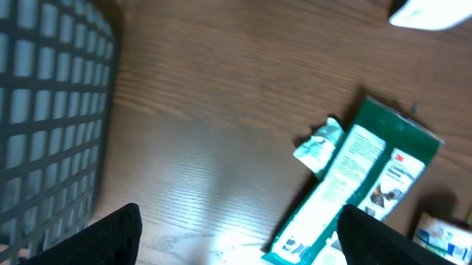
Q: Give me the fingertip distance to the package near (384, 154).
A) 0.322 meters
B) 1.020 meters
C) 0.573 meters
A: A) 0.322 meters
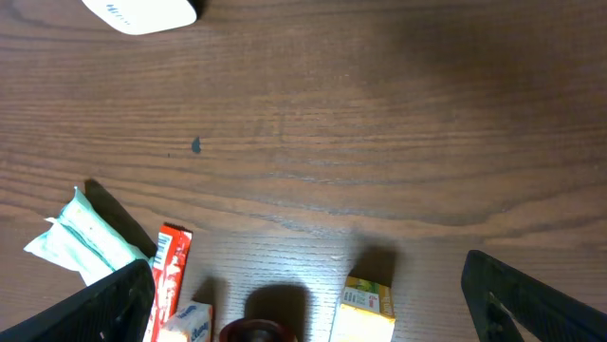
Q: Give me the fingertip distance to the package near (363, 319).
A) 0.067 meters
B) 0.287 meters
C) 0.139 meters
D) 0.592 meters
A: C) 0.139 meters
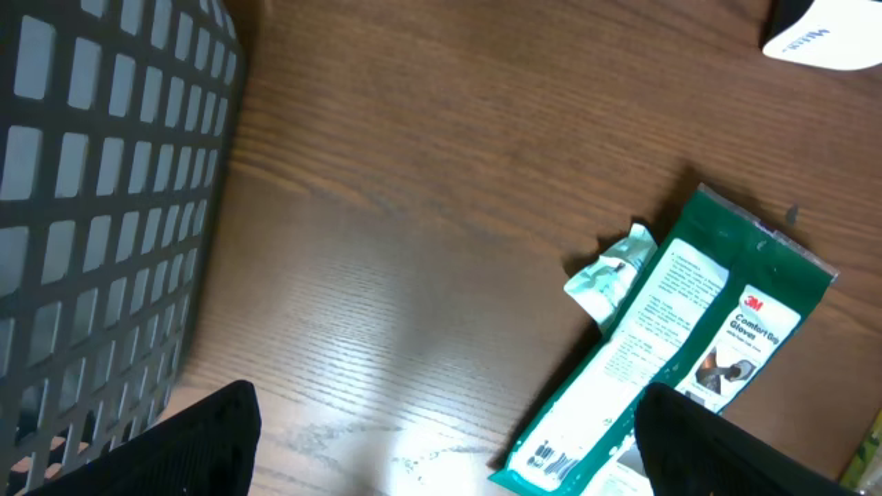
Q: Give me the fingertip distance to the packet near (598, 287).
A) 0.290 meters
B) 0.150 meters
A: A) 0.290 meters
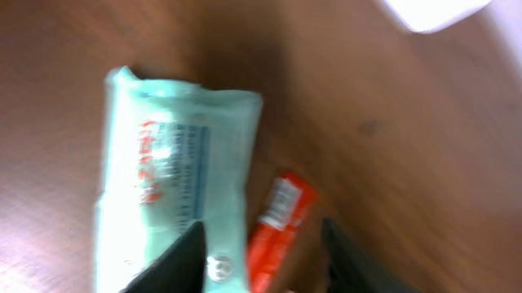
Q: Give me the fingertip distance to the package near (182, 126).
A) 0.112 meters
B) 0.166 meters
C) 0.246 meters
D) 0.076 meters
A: D) 0.076 meters
